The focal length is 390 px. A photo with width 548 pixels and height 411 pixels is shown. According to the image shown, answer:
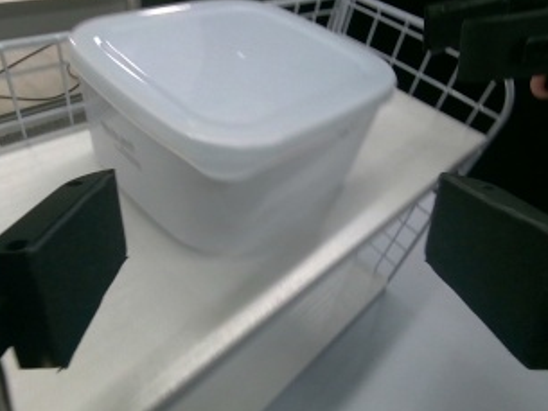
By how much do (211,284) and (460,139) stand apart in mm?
215

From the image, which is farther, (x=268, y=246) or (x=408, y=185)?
(x=408, y=185)

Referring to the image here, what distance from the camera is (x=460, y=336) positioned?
407mm

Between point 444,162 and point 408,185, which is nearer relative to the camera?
point 408,185

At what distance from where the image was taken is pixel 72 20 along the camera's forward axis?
4.678 feet

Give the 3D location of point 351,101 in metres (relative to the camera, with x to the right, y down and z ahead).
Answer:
(0.032, -0.044, 0.165)

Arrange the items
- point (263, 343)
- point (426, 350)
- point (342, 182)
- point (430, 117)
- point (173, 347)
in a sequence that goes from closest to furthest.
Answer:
1. point (173, 347)
2. point (342, 182)
3. point (430, 117)
4. point (263, 343)
5. point (426, 350)

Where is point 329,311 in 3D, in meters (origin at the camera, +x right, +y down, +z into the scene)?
(0.052, 0.101, 0.377)

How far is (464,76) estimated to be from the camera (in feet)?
0.512

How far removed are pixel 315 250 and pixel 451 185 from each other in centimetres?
8.7

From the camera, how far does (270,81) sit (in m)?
0.169

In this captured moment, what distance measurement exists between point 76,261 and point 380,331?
0.365 meters

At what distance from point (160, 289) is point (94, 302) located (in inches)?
2.77

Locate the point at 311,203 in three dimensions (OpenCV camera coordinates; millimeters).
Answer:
(19, -1, 200)

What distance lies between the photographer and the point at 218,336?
0.461 ft

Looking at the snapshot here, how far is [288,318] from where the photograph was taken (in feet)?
1.186

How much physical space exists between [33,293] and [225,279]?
3.93 inches

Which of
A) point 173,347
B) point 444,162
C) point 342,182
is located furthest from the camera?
point 444,162

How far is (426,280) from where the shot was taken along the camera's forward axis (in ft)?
1.472

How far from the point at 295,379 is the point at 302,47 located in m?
0.271

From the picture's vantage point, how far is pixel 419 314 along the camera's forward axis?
1.360 ft

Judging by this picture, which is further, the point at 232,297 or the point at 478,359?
the point at 478,359

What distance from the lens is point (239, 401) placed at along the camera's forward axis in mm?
303
